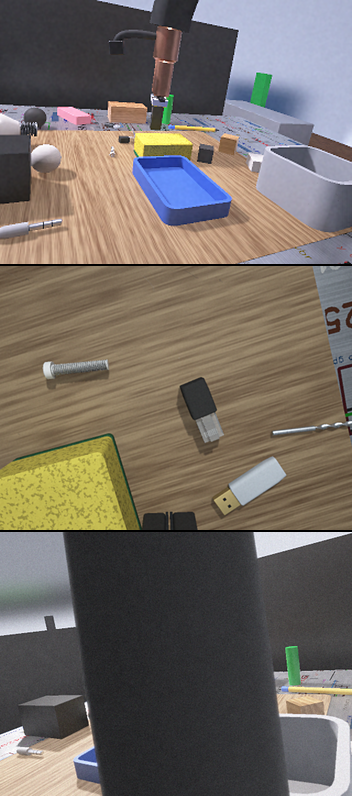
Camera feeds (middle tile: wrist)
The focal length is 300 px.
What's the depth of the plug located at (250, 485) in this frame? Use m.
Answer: I'd estimate 0.174 m.
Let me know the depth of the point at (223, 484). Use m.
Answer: It's 0.180 m away.
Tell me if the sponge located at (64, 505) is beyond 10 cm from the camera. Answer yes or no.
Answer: Yes.
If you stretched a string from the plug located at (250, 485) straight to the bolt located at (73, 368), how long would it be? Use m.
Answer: approx 0.119 m
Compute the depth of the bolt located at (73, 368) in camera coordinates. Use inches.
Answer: Close to 6.2 in.
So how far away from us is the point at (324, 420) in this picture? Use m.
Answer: Around 0.179 m.
